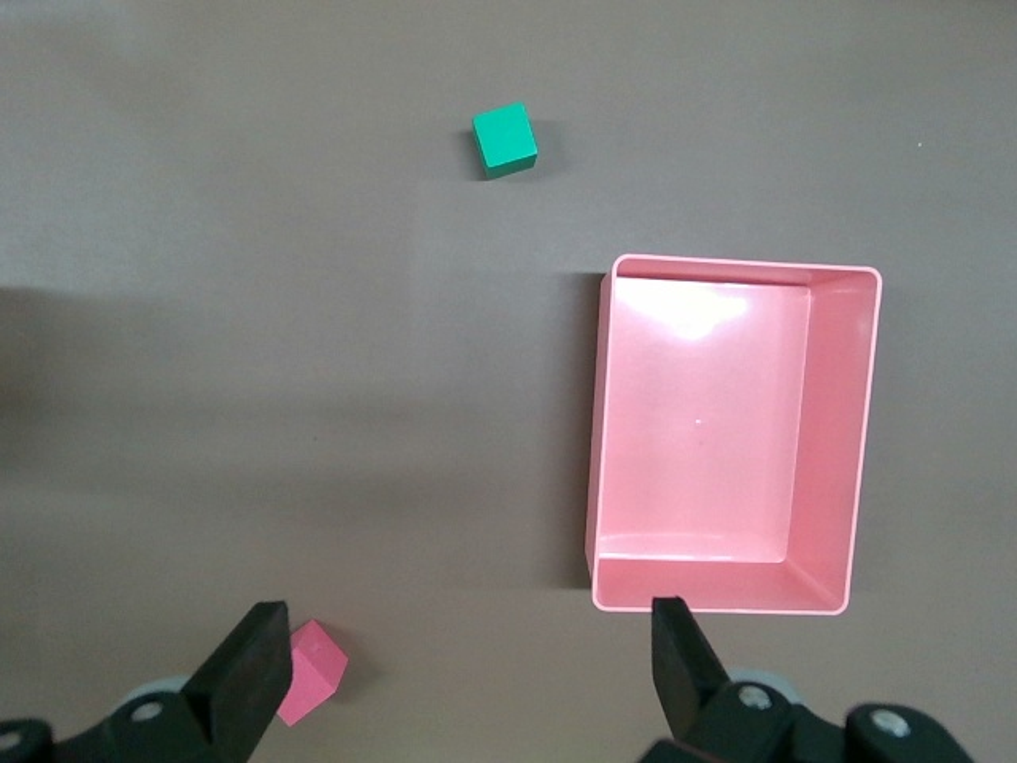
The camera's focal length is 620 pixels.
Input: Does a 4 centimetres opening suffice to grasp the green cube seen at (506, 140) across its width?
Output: no
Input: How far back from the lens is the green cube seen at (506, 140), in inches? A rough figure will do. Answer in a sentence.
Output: In this image, the depth of the green cube seen at (506, 140) is roughly 22 inches.
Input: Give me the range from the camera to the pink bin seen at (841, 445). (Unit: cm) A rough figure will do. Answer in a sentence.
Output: The distance between the lens and the pink bin seen at (841, 445) is 58 centimetres.
